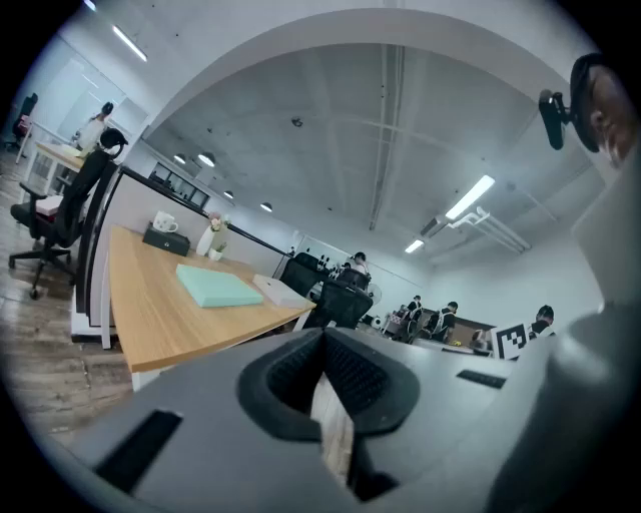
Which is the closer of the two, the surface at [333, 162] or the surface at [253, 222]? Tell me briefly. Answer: It's the surface at [333, 162].
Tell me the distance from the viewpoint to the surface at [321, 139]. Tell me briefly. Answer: About 2.8 m from the camera.
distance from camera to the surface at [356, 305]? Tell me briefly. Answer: That's 1.4 m.
